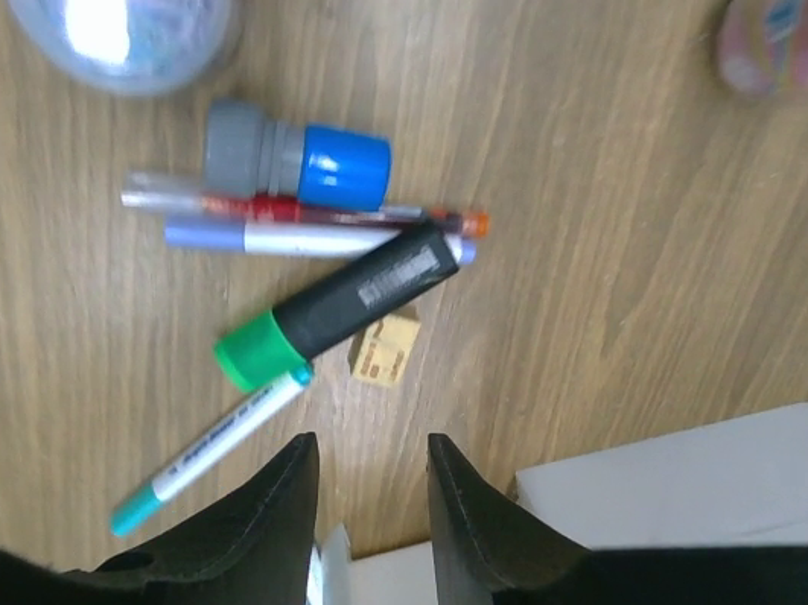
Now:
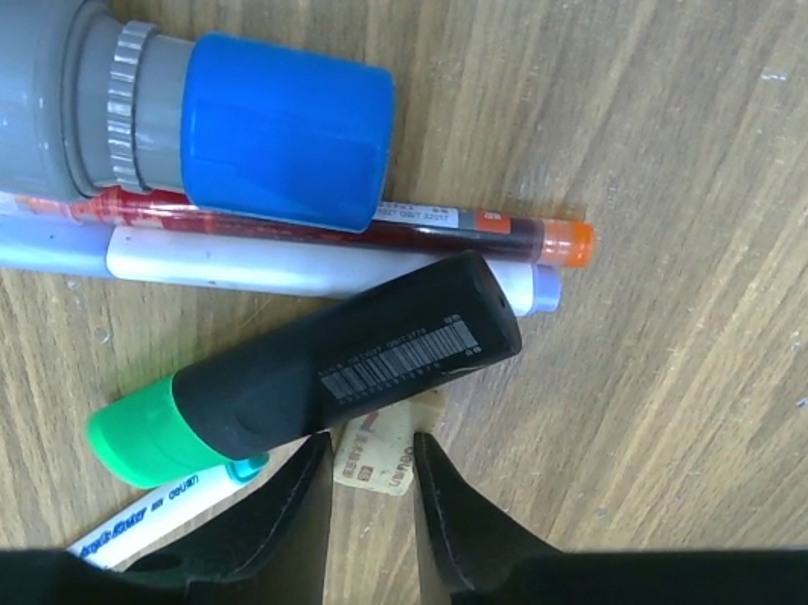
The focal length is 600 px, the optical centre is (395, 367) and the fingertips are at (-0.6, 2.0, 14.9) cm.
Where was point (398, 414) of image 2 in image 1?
[394, 326]
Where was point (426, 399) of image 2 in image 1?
[410, 317]
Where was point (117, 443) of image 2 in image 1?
[235, 354]
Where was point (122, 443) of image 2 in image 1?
[238, 353]
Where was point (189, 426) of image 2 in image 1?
[282, 334]
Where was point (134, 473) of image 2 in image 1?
[242, 378]
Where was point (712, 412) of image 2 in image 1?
[574, 332]
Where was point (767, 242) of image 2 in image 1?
[577, 223]
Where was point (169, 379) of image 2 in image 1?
[267, 310]
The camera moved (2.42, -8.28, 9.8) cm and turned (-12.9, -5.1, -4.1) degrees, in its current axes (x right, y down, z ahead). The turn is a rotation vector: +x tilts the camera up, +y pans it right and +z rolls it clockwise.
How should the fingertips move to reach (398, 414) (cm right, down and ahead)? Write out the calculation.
Same point in image 1: (394, 326)
Lens distortion: small
With the camera's turn undone = (394, 326) rotated by (12.9, 5.1, 4.1) degrees = (457, 187)
Parallax in y = 187 - 414 = -227 px
Pixels from centre = 187 - 367 = -180 px
Depth = (focal length × move down - pixels from centre × move ahead) / parallax = (600 × (-8.28) - (-180) × 9.8) / (-227) = (-4968 - (-1764)) / (-227) = -3204 / (-227) = 14.1 cm
Right of the camera = (x - centre x) × depth / focal length = (398 - 395) × 14.1 / 600 = 0.1 cm
Down from the camera = (y - centre y) × depth / focal length = (414 - 367) × 14.1 / 600 = 1.1 cm
Offset = (right, down, depth) - fingertips = (0.1, 1.1, 14.1) - (-0.6, 2.0, 14.9) = (0.7, -0.9, -0.8) cm
Between the fingers? maybe
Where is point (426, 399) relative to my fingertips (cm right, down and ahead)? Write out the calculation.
Same point in image 1: (410, 317)
Lens distortion: small
With the camera's turn undone = (410, 317) rotated by (12.9, 5.1, 4.1) degrees = (475, 178)
Parallax in y = 178 - 399 = -221 px
Pixels from centre = 178 - 367 = -189 px
Depth = (focal length × move down - pixels from centre × move ahead) / parallax = (600 × (-8.28) - (-189) × 9.8) / (-221) = (-4968 - (-1852.2)) / (-221) = -3115.8 / (-221) = 14.1 cm
Right of the camera = (x - centre x) × depth / focal length = (426 - 395) × 14.1 / 600 = 0.7 cm
Down from the camera = (y - centre y) × depth / focal length = (399 - 367) × 14.1 / 600 = 0.8 cm
Offset = (right, down, depth) - fingertips = (0.7, 0.8, 14.1) - (-0.6, 2.0, 14.9) = (1.3, -1.2, -0.8) cm
Between the fingers? maybe
